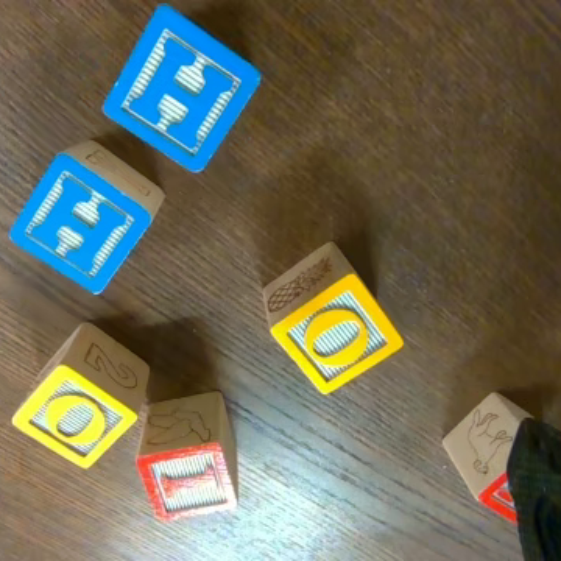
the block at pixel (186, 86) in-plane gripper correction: left: 10 millimetres, up: 60 millimetres
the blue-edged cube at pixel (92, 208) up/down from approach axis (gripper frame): up: 30 millimetres
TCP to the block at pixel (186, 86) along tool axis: 63 millimetres
